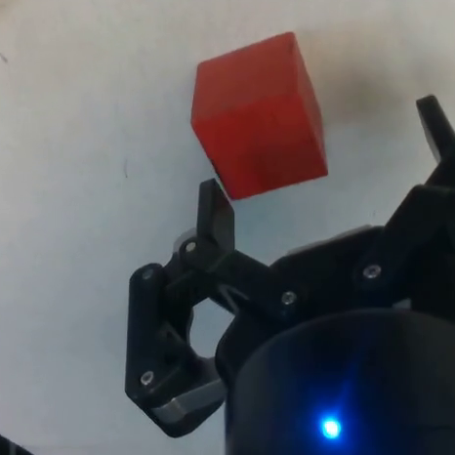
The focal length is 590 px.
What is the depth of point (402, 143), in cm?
32.1
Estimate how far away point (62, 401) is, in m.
0.53
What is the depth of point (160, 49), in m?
0.28
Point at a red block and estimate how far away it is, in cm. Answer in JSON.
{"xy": [256, 108], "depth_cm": 24.8}
